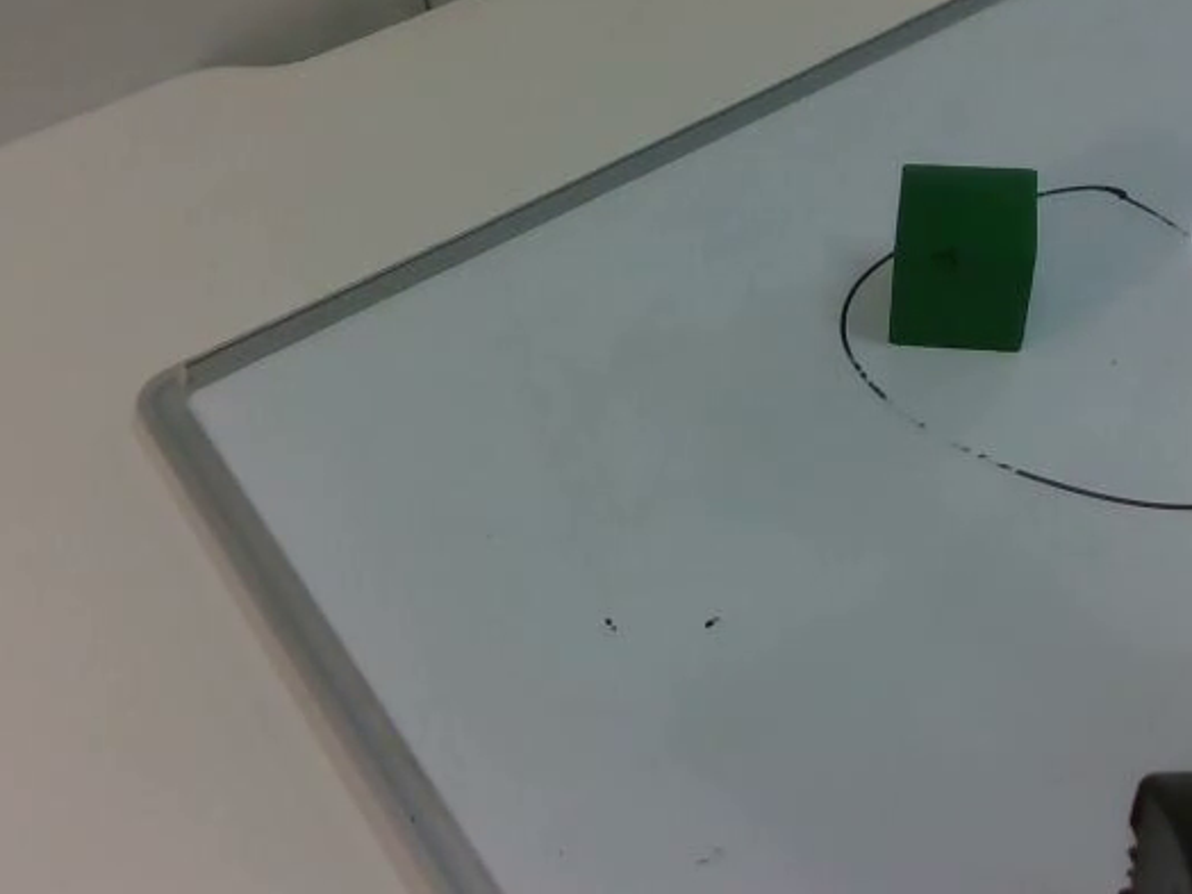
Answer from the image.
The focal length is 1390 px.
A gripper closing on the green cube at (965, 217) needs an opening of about 0.049 m.
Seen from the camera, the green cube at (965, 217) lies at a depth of 0.505 m.
